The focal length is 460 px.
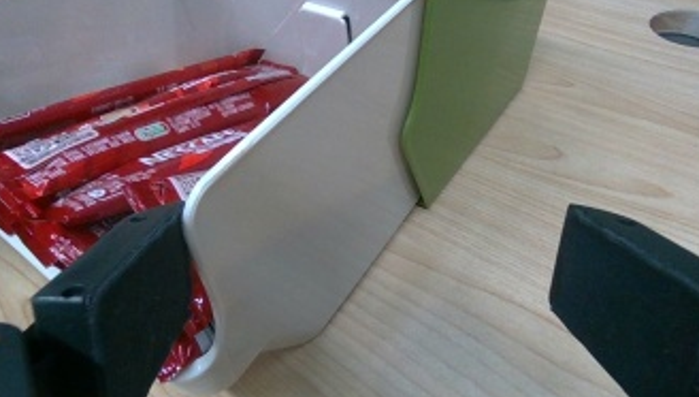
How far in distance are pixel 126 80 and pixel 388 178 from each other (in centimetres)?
12.8

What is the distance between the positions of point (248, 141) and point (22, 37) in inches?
5.04

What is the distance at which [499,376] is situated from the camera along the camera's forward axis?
17.4 cm

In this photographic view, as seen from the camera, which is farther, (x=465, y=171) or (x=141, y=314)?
(x=465, y=171)

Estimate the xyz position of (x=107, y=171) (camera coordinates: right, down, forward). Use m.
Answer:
(-0.080, -0.009, 0.148)

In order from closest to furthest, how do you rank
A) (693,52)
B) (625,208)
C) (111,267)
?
(111,267), (625,208), (693,52)

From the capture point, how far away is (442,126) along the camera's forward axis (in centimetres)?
19.2

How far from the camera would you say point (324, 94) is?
114 mm

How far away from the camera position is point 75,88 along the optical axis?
0.616 feet

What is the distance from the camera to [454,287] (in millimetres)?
200

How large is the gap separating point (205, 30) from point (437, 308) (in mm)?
174

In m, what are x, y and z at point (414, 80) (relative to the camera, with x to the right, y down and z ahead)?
(0.021, -0.039, 0.155)

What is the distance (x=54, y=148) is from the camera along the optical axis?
0.15 meters

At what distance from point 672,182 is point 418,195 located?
12.7 cm

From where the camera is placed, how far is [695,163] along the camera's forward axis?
24.2 cm

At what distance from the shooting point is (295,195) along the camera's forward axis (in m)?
0.11

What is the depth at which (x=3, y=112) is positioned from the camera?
0.17m

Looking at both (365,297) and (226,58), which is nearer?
(365,297)

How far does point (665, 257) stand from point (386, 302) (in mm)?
132

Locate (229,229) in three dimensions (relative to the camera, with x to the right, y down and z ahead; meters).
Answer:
(-0.024, 0.006, 0.091)

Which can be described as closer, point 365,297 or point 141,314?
point 141,314

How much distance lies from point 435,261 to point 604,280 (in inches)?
4.99

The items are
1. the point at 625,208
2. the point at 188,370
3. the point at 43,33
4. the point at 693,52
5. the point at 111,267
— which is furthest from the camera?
the point at 693,52
